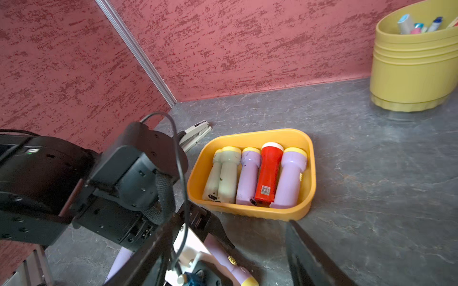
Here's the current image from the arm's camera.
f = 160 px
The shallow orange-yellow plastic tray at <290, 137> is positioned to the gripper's right.
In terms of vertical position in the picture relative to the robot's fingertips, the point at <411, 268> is further down.
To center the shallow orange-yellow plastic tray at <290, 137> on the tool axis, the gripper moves 12.9 cm right and 5.6 cm down.
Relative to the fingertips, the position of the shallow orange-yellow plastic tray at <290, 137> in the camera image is higher.
